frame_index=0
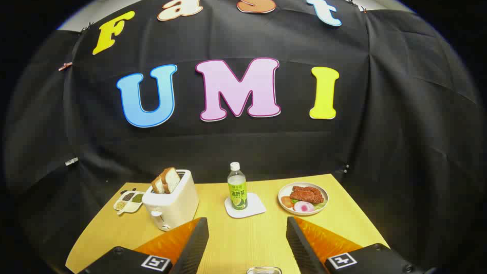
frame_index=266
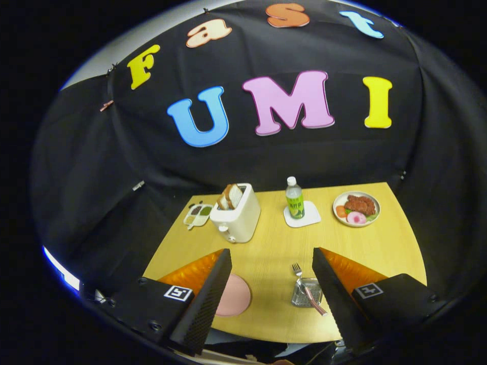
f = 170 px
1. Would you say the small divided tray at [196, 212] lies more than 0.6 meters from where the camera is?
Yes.
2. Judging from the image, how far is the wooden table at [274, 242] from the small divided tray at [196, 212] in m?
0.51 meters.
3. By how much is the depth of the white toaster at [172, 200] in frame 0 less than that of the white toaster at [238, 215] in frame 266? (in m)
0.14 meters.
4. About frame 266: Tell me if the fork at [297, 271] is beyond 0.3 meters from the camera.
Yes.
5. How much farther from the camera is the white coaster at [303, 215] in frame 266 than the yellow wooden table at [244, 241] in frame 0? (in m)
0.21 meters.
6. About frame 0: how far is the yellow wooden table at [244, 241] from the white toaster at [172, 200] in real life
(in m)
0.26 meters.
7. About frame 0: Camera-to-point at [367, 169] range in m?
0.76 meters.
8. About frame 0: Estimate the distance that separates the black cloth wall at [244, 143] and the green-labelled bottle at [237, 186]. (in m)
0.30 meters.
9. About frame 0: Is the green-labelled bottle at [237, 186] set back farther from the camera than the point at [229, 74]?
No.
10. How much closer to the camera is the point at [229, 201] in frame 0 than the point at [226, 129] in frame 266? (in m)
0.14 meters.
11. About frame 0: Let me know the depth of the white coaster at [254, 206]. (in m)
0.57 meters.
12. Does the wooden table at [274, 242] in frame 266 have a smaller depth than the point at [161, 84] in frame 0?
Yes.
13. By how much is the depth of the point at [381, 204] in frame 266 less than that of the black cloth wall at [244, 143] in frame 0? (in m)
0.27 meters.
